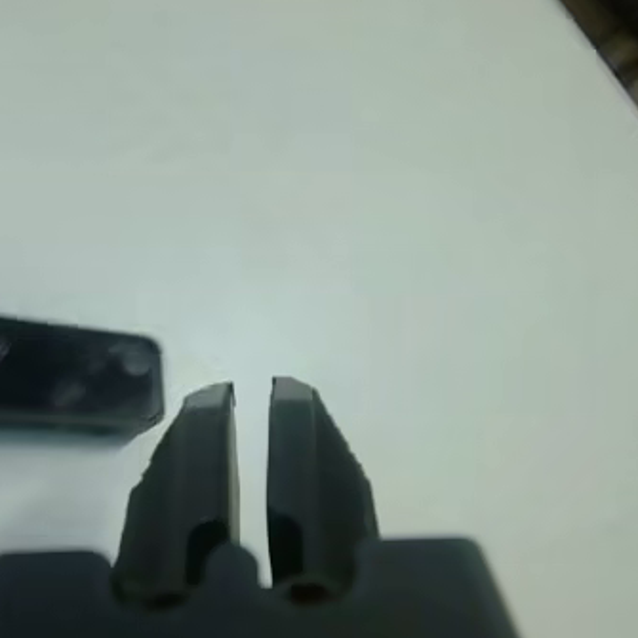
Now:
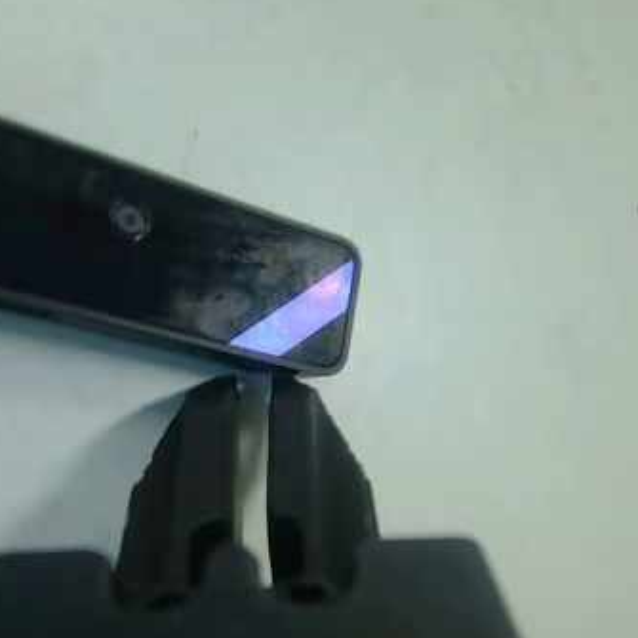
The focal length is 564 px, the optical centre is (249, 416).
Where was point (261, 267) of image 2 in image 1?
[89, 362]
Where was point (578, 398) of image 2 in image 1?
[342, 409]
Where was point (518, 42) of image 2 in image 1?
[246, 186]
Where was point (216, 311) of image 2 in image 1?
[64, 396]
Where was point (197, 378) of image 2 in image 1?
[57, 440]
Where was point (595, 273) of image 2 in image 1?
[334, 324]
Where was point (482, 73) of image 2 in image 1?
[224, 210]
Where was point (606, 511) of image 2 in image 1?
[383, 483]
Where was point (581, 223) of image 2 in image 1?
[317, 294]
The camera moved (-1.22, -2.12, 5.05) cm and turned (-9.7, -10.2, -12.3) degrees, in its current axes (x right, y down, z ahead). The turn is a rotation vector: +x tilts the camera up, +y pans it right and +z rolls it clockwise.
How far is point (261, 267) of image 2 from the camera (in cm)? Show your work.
Match in image 1: (89, 362)
Lens distortion: small
Corrected for the turn = (89, 362) rotated by (9.7, 10.2, 12.3) degrees = (214, 244)
Disparity in x = 214 - 261 = -47 px
Pixels from centre = 214 - 249 = -35 px
Depth = (focal length × move right - pixels from centre × move ahead) / disparity = (564 × (-1.22) - (-35) × 5.05) / (-47) = (-688.08 - (-176.75)) / (-47) = -511.33 / (-47) = 10.9 cm
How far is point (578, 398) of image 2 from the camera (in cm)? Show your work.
Match in image 1: (342, 409)
Lens distortion: small
Corrected for the turn = (342, 409) rotated by (9.7, 10.2, 12.3) degrees = (461, 343)
Disparity in x = 461 - 578 = -117 px
Pixels from centre = 461 - 249 = 212 px
Depth = (focal length × move right - pixels from centre × move ahead) / disparity = (564 × (-1.22) - 212 × 5.05) / (-117) = (-688.08 - 1070.6) / (-117) = -1758.68 / (-117) = 15.0 cm
